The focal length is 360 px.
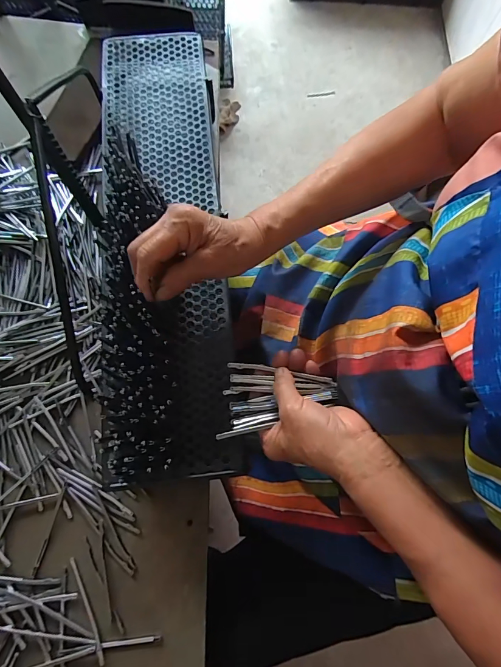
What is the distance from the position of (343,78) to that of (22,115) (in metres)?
1.37

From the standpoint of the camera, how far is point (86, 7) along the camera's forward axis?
59.2 centimetres

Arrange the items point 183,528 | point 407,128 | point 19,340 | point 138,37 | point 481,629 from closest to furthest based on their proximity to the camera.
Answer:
point 481,629, point 407,128, point 183,528, point 19,340, point 138,37

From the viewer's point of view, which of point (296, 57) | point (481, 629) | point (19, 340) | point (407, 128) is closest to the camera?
point (481, 629)

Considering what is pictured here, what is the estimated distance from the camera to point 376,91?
127.7cm

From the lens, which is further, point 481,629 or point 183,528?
point 183,528

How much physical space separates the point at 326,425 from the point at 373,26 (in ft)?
5.66

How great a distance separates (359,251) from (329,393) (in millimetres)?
192

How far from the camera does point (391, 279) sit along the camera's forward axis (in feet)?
1.00

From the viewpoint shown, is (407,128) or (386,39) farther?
(386,39)

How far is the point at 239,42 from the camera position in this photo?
4.347ft

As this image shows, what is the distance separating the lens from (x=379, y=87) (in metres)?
1.28

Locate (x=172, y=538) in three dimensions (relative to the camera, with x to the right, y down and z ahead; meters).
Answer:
(-0.088, 0.233, 0.404)

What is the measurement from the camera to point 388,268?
0.32 m

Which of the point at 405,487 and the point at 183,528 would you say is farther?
the point at 183,528

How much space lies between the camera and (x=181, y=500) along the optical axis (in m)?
0.42

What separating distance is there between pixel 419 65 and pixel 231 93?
702 millimetres

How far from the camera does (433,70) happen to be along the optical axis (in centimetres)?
131.6

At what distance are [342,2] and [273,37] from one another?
316mm

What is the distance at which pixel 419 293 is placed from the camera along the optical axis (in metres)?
0.27

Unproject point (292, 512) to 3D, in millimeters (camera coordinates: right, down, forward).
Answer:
(52, 219, 437)

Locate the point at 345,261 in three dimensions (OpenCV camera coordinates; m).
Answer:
(0.119, -0.090, 0.447)
